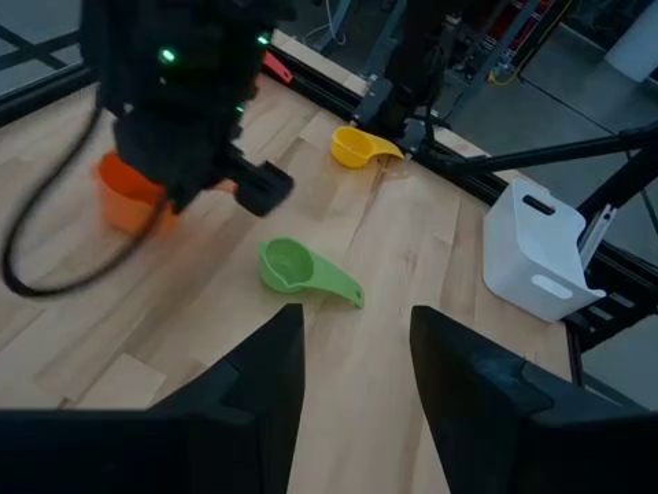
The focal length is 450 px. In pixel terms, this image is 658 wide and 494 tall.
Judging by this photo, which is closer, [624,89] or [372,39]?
[372,39]

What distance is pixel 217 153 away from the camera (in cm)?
35.3

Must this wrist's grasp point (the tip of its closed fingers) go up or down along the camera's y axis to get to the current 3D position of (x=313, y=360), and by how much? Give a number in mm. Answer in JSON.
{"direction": "down", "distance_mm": 91}

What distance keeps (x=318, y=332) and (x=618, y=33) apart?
6.012 m

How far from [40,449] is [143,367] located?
365mm

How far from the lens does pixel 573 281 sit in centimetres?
56.1

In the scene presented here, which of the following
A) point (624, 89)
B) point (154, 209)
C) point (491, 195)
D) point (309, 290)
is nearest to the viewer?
point (154, 209)

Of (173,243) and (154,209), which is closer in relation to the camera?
(154,209)

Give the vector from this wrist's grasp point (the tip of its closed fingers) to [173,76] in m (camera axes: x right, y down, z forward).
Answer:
(-0.108, -0.129, 0.173)

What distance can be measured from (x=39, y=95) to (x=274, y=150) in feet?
0.936

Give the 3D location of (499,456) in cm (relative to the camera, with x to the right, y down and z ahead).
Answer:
(2.5, 3.1, 6.6)

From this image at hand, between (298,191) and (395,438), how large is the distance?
323 millimetres

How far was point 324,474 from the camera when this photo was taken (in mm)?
368

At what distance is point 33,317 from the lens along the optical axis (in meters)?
0.354

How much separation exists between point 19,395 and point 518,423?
1.205ft

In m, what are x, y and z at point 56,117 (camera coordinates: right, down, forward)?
(-0.311, -0.148, 0.501)

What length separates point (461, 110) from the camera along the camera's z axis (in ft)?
10.497

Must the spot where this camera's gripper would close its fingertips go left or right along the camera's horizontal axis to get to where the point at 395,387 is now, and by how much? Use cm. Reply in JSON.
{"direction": "right", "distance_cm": 5.9}

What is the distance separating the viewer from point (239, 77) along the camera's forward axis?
31.8 cm

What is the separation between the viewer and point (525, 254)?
55.3cm

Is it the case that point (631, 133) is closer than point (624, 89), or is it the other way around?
point (631, 133)

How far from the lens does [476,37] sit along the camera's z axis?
3.307 metres

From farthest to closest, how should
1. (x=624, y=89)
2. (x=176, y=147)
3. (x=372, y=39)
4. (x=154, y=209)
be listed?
(x=624, y=89), (x=372, y=39), (x=154, y=209), (x=176, y=147)

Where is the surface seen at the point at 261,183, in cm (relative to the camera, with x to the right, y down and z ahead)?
(-5.6, -5.2, 36.5)

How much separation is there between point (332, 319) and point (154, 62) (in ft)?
0.992

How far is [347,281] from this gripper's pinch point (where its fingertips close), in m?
0.386

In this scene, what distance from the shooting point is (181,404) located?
5.9 cm
